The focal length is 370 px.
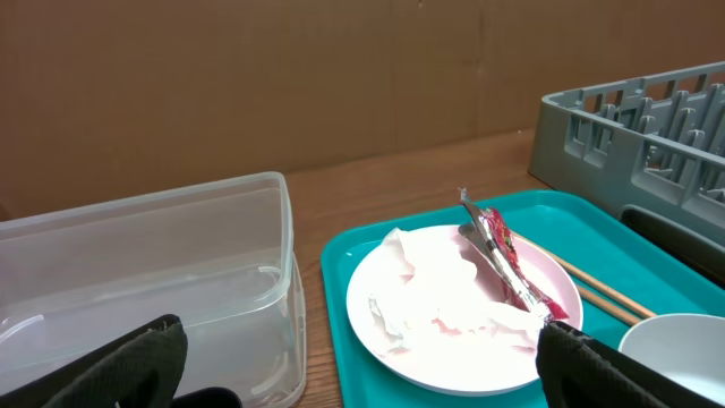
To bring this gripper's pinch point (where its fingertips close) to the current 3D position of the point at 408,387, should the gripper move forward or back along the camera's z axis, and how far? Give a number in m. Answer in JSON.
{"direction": "forward", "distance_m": 0.164}

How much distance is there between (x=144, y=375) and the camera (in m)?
0.08

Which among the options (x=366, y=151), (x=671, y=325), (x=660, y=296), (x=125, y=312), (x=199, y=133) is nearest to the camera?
(x=671, y=325)

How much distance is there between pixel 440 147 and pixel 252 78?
0.32 metres

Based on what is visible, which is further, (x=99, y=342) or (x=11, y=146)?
(x=11, y=146)

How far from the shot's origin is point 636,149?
35.3cm

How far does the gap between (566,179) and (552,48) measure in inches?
11.05

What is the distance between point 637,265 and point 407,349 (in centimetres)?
23.5

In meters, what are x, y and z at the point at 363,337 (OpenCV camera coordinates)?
(-0.001, 0.099, 0.276)

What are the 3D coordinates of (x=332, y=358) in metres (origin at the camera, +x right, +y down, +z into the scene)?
(-0.025, 0.121, 0.290)

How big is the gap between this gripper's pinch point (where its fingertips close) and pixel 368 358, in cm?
20.7

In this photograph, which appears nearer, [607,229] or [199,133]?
[607,229]

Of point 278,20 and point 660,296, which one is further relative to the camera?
point 278,20

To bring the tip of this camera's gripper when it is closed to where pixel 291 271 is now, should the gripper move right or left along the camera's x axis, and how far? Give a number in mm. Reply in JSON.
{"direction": "left", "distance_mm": 44}

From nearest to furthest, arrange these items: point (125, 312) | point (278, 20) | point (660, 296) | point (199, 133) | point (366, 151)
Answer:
point (660, 296)
point (125, 312)
point (278, 20)
point (199, 133)
point (366, 151)

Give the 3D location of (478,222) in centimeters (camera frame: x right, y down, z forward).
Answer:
(10.1, 1.5, 32.4)

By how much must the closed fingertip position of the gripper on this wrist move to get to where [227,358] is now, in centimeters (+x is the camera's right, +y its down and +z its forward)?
(-8.1, 5.8, 12.4)

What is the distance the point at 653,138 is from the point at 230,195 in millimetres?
399

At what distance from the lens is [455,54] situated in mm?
575

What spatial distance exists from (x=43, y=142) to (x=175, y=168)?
17.9 centimetres

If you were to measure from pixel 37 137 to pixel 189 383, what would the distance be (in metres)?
0.52

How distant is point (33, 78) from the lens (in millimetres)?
493

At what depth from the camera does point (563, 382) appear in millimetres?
84

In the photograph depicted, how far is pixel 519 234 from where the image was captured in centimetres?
39.3

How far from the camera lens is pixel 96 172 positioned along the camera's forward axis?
565 mm

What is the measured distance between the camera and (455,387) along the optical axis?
0.758 ft

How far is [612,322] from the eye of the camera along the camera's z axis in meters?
0.29
